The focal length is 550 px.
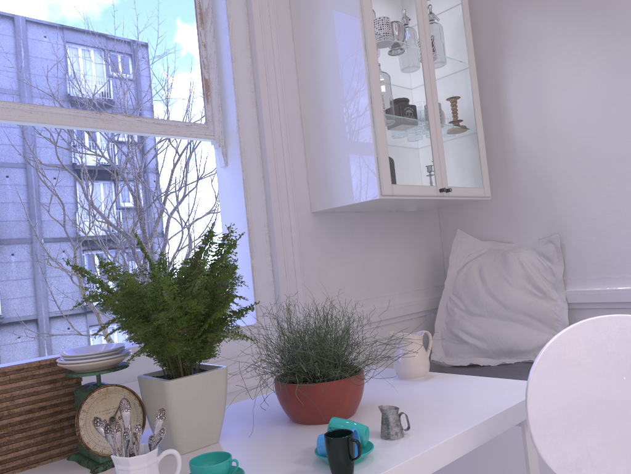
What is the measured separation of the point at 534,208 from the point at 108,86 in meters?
1.94

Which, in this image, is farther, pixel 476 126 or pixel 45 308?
pixel 45 308

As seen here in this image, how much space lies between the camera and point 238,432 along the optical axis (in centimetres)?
135

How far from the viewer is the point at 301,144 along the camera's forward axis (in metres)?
2.35

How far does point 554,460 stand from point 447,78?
5.92 ft

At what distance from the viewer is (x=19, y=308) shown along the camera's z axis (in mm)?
4555

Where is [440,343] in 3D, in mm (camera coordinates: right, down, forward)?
(607, 517, 2658)

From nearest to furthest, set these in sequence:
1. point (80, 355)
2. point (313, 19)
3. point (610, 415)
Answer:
point (610, 415), point (80, 355), point (313, 19)

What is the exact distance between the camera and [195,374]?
4.07ft

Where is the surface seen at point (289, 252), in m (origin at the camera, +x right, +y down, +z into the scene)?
(-0.11, 0.06, 2.23)

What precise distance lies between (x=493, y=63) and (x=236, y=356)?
1881 mm

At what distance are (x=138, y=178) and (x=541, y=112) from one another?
2.39 metres

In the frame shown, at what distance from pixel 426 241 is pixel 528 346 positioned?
2.47 feet

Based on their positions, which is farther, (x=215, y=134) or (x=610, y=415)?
(x=215, y=134)

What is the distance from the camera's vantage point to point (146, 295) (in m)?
1.12

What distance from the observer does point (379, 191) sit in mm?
2067

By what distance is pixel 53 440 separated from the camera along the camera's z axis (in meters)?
1.29

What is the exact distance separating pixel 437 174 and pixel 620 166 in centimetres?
77

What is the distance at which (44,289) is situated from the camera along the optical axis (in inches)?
185

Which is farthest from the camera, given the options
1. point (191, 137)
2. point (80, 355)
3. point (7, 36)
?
point (191, 137)

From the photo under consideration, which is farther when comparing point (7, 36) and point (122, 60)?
point (122, 60)

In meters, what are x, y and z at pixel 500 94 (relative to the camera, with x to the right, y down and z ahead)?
(0.91, -0.70, 2.70)

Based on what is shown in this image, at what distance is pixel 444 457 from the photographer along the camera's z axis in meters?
1.14
